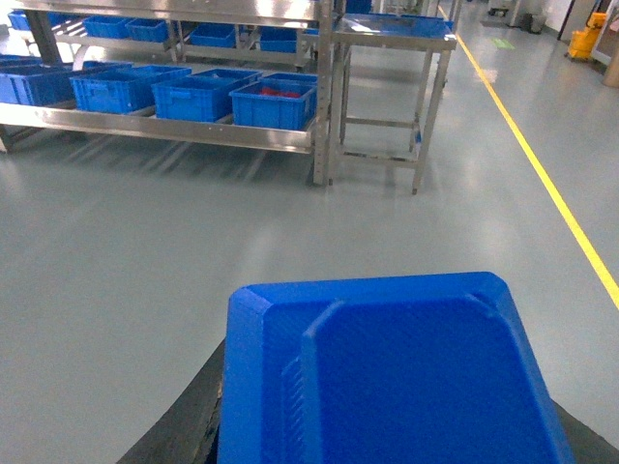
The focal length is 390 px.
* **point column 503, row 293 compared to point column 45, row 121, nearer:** Point column 503, row 293
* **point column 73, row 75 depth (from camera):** 7 feet
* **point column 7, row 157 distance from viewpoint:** 8 feet
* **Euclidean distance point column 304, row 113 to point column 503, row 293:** 6 feet
